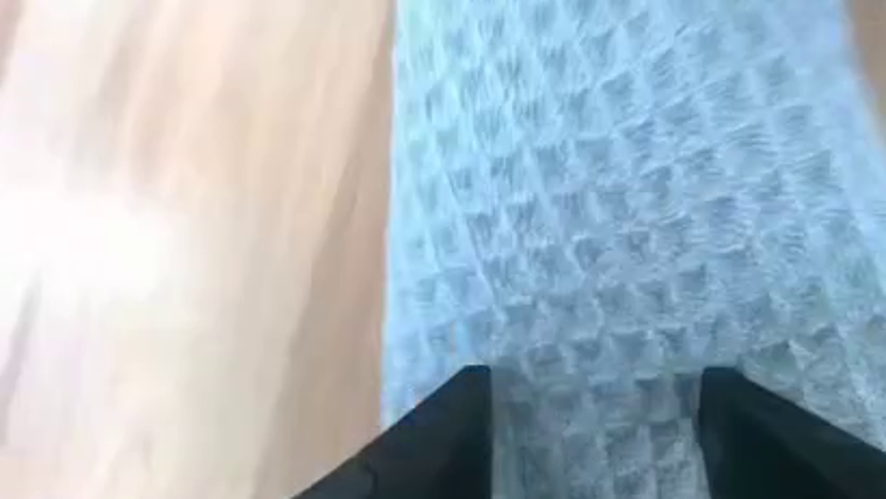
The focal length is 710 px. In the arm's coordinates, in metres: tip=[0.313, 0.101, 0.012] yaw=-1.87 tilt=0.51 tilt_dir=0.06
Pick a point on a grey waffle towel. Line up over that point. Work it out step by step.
Grey waffle towel: at (655, 230)
Going straight down, the gripper lands at: (594, 416)
Error right in the picture ≈ 0.010 m
Error up in the picture ≈ 0.031 m
Picture right, in the arm's axes = (cos(yaw), sin(yaw)) = (cos(-1.87), sin(-1.87)) = (-0.295, -0.956)
Picture up, in the arm's axes = (-sin(yaw), cos(yaw)) = (0.956, -0.295)
Move = error right × picture right + error up × picture up = 0.010 × (-0.295, -0.956) + 0.031 × (0.956, -0.295) = (0.027, -0.019) m
New position = tip + move = (0.313, 0.101) + (0.027, -0.019) = (0.340, 0.082) m
Length of the move = √(0.027² + (-0.019)²) = 0.033 m
Lined up to begin with (within 0.02 m)? 0.033 ≥ 0.02, so no
